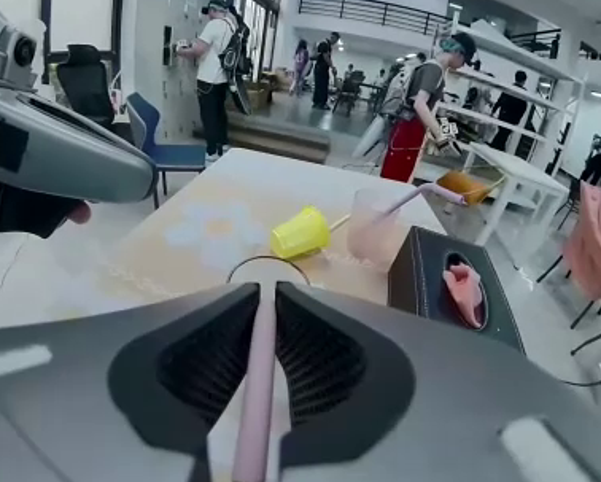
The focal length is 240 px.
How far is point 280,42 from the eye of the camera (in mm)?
4054

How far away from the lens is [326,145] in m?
2.958

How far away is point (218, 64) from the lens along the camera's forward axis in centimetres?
179.7

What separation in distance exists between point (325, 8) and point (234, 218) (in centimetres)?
581.2

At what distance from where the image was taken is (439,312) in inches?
9.16

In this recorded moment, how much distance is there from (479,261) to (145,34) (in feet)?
10.045

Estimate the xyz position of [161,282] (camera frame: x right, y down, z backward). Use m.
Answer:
(-0.187, 0.065, -0.307)

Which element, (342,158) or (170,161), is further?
(342,158)

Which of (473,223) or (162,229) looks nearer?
(162,229)

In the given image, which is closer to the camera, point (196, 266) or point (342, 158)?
point (196, 266)

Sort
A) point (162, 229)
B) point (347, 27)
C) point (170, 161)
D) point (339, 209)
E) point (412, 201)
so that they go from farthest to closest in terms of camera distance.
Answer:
point (347, 27), point (170, 161), point (412, 201), point (339, 209), point (162, 229)

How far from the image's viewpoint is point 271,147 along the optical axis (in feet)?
8.904

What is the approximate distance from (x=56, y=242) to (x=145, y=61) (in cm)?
203.6

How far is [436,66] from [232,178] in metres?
1.570

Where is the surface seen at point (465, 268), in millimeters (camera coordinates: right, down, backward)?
(183, 39, -255)

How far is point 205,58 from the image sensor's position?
1750 millimetres

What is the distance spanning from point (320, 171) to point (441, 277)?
489 millimetres

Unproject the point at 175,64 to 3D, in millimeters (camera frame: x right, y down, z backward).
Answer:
(-1365, -1866, -1913)

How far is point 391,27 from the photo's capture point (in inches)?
150.56

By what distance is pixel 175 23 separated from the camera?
1.586m

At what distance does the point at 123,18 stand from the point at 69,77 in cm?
133.2

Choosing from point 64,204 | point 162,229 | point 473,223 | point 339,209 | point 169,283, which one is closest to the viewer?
point 64,204

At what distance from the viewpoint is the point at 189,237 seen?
382mm
